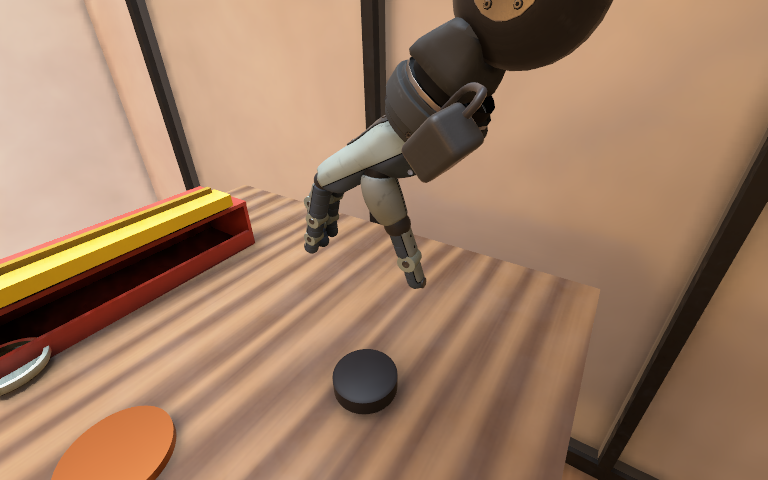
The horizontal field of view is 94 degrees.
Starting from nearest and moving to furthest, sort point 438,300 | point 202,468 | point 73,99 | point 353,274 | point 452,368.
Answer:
point 202,468
point 452,368
point 438,300
point 353,274
point 73,99

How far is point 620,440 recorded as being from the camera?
0.903 m

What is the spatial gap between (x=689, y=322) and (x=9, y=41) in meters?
2.125

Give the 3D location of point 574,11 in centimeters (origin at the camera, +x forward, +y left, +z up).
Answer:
(14.3, -7.6, 9.1)

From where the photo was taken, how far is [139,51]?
1.315 metres

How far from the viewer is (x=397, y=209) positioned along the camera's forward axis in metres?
0.237

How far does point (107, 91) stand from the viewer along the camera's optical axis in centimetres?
150.3

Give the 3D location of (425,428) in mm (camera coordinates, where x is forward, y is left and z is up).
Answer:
(336, -39, -176)

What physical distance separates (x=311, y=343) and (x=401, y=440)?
15.6 centimetres

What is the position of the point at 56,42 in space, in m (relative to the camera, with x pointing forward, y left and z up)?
(1.334, 1.214, 0.732)

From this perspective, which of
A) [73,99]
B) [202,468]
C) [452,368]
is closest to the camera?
[202,468]

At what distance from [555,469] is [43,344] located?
54.5 centimetres

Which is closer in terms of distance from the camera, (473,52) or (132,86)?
(473,52)

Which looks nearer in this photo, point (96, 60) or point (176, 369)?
point (176, 369)

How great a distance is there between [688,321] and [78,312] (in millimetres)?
1019

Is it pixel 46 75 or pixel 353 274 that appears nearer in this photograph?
pixel 353 274

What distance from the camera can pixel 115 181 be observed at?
1.615m

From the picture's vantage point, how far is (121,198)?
5.424ft

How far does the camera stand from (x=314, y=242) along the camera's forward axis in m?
0.299

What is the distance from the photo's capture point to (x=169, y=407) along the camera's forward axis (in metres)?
0.359

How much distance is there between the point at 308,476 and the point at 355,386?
0.269ft

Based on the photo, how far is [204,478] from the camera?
0.991ft

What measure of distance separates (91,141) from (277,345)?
1.626m
